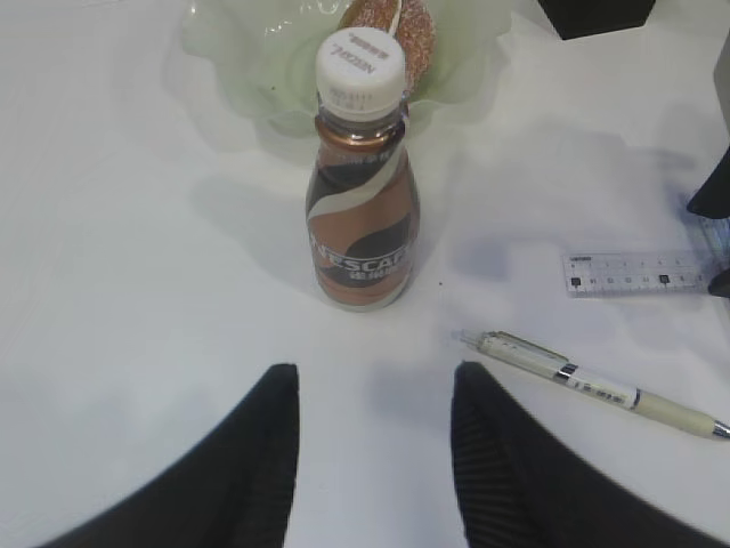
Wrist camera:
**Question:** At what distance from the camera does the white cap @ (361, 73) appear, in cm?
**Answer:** 19.3cm

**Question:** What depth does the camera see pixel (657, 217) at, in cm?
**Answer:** 36.1cm

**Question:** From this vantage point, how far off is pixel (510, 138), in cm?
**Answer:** 39.5cm

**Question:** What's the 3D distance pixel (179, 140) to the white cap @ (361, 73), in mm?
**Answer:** 240mm

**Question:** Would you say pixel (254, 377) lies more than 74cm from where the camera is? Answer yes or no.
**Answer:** No

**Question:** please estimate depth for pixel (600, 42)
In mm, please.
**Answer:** 443mm

